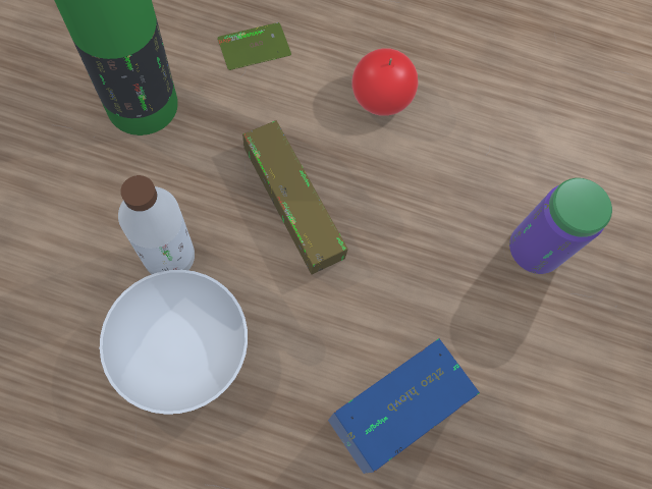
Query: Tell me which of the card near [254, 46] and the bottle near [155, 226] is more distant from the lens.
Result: the card
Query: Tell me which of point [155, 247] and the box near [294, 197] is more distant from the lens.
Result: the box near [294, 197]
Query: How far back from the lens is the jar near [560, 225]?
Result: approximately 66.6 cm
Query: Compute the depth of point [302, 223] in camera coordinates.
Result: approximately 74.5 cm
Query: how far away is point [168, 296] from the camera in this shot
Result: approximately 73.1 cm
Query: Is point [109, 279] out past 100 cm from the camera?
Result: no
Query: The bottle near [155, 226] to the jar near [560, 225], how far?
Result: approximately 40.0 cm
